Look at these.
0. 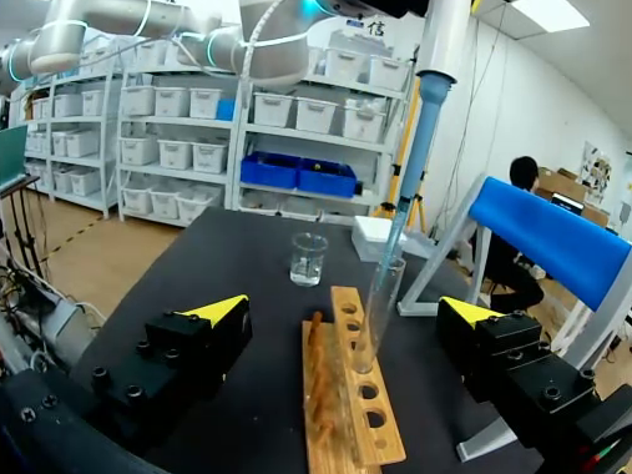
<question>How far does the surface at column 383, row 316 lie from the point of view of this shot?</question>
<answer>The depth is 19.5 cm.</answer>
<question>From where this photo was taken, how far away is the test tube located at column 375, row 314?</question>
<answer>Maybe 19.5 cm.</answer>
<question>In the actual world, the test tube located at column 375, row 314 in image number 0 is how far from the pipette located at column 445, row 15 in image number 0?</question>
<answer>Somewhere around 21.4 cm.</answer>
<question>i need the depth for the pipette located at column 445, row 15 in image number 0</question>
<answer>About 9.8 cm.</answer>
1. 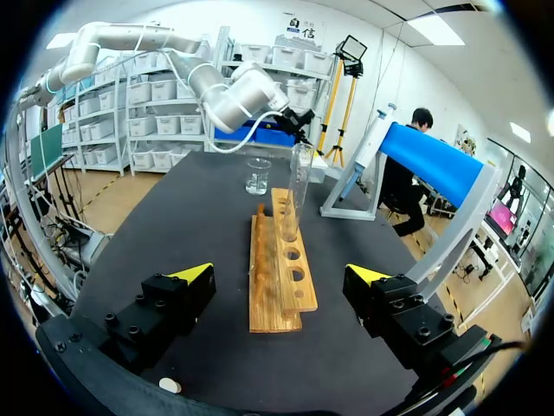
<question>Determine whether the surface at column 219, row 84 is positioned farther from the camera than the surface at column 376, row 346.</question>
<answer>yes</answer>
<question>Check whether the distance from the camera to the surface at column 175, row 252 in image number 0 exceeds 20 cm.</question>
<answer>yes</answer>
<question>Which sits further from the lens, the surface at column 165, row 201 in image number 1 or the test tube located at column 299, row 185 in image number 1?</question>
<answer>The surface at column 165, row 201 in image number 1 is further.</answer>
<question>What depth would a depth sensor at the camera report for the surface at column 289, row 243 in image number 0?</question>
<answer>63.8 cm, roughly.</answer>
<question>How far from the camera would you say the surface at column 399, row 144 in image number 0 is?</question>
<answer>Depth: 175.8 cm.</answer>
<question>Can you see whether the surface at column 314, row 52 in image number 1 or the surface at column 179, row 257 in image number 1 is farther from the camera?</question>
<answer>The farther one is the surface at column 314, row 52 in image number 1.</answer>
